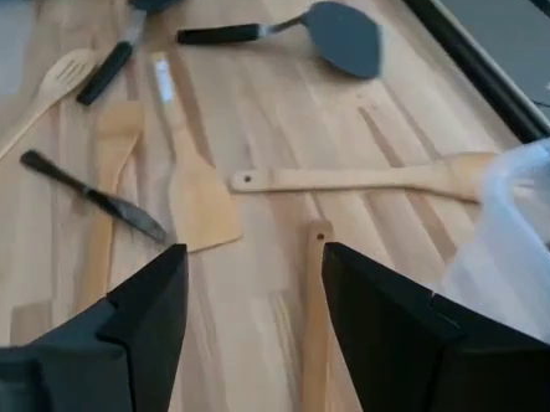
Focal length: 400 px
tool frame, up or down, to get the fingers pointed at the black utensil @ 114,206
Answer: down
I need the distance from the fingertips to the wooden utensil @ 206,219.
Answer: 30.2 cm
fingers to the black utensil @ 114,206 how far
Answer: 33.8 cm
